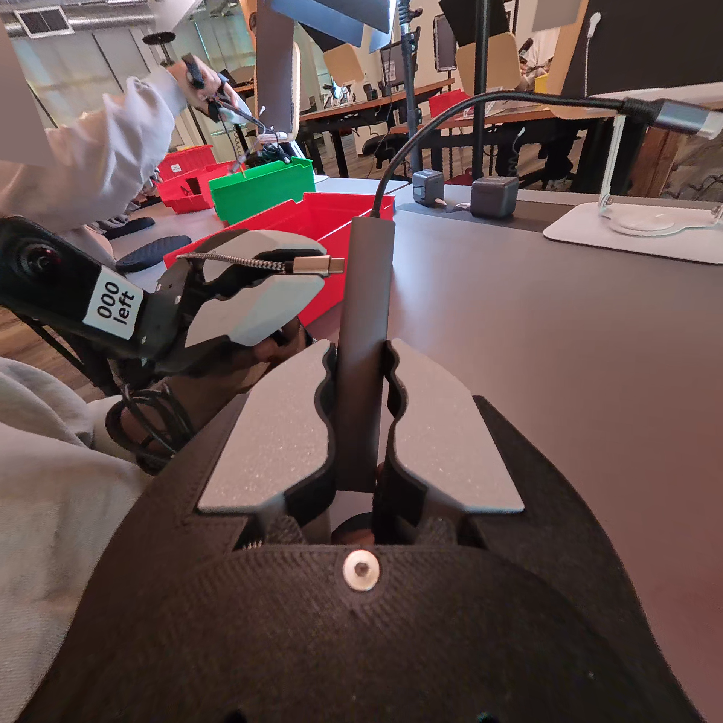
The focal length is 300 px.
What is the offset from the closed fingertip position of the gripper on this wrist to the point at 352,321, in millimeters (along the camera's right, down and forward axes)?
(-4, -9, -13)

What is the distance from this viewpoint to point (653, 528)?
18.6 centimetres

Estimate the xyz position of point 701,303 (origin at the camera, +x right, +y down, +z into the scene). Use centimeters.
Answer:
(35.6, -6.1, 31.7)

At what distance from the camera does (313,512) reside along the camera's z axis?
0.242ft

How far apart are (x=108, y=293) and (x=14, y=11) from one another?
735.1cm

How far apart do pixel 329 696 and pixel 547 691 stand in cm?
2.8

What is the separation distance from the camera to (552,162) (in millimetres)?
2086

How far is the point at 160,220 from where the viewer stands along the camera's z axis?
1.135 meters

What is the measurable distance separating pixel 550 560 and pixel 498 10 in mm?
2111

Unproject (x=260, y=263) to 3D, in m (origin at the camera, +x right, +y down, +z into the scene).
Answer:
(-0.052, -0.050, 0.155)

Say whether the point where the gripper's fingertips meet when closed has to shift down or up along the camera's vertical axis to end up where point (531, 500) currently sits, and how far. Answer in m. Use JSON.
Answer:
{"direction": "down", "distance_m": 0.038}

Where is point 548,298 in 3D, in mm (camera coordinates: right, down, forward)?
(229, -78, 372)

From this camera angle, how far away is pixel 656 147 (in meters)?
1.904

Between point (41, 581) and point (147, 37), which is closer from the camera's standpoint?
point (41, 581)

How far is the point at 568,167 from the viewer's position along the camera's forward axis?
6.908 feet

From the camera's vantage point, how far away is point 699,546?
0.577ft

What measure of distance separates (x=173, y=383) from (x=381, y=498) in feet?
0.622

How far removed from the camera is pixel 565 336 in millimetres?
319

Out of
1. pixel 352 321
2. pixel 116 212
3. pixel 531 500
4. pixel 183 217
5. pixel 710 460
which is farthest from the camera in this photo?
pixel 183 217

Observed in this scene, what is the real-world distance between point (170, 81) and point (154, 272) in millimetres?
383

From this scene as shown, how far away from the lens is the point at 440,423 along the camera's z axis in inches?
3.30

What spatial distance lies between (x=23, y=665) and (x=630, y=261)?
0.611 m

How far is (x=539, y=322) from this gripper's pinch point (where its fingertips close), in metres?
0.284

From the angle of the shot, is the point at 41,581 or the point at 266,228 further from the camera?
the point at 266,228

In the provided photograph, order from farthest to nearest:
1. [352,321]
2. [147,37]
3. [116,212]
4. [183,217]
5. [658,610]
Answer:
[147,37] → [183,217] → [116,212] → [658,610] → [352,321]

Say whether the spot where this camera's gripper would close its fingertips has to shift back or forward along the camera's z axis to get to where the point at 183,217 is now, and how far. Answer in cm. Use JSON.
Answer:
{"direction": "forward", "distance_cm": 95.5}

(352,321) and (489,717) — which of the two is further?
(352,321)
